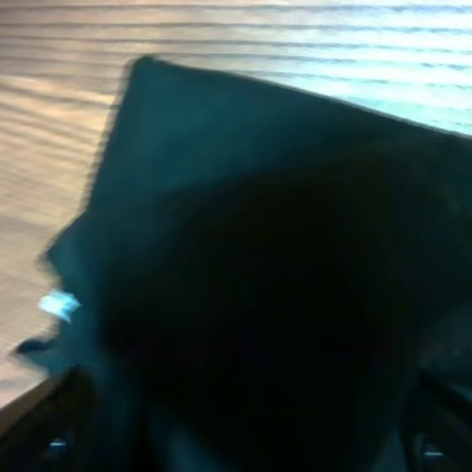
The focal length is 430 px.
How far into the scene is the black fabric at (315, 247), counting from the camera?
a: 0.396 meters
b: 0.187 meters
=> b
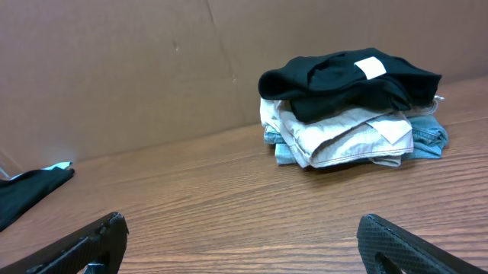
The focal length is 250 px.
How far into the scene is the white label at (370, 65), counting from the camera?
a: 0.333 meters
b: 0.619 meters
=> a
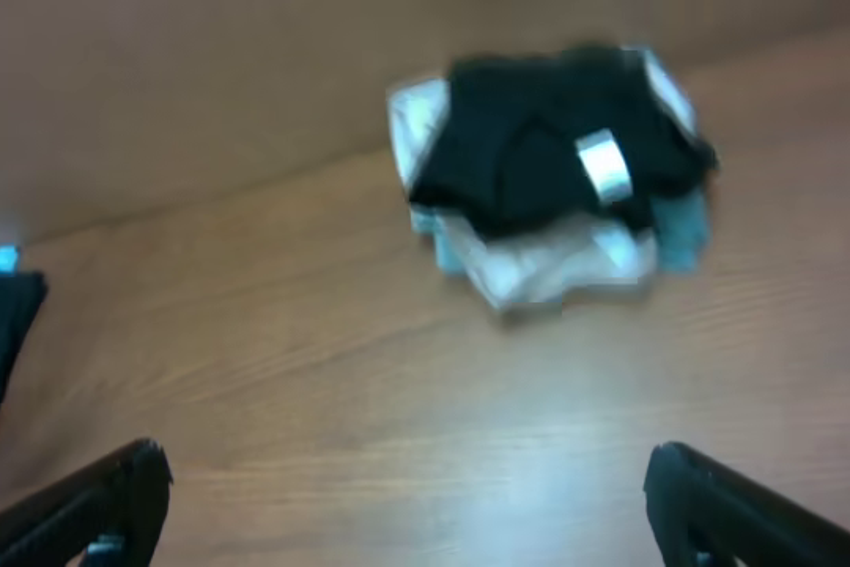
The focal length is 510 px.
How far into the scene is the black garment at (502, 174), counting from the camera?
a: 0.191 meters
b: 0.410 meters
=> b
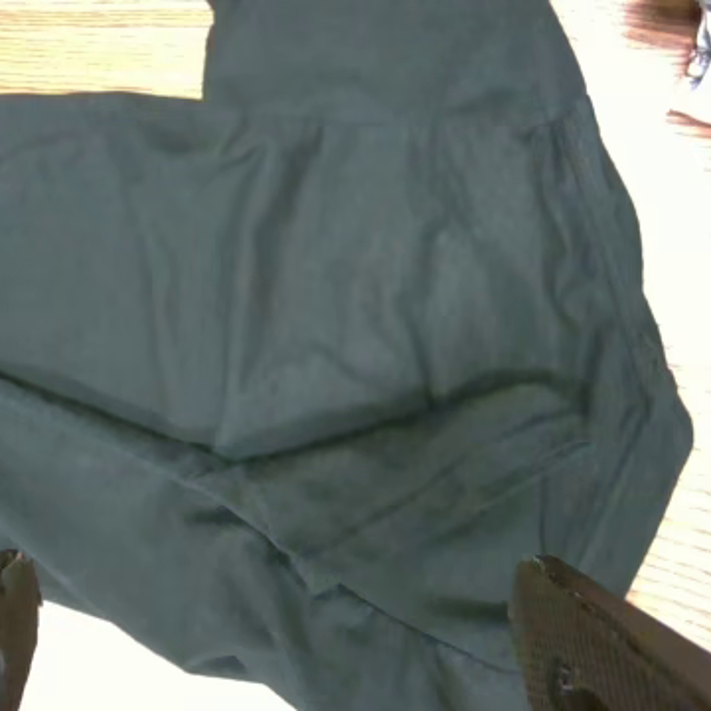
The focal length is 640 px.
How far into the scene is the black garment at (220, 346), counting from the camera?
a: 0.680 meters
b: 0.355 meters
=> b
